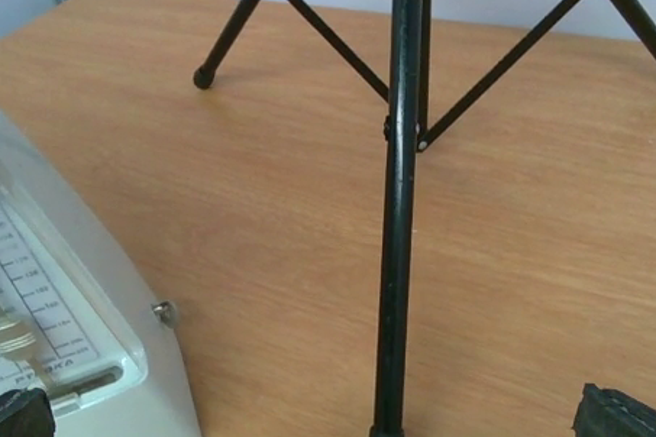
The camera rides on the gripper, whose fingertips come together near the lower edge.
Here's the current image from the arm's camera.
Tool tip moves 36 cm along its heading. Still short of the black music stand at (407, 130) afterwards? Reply YES or NO.
NO.
What lateral correction lines the TCP up with the black music stand at (407, 130) in centimeters? Count right as positive.
+4.1
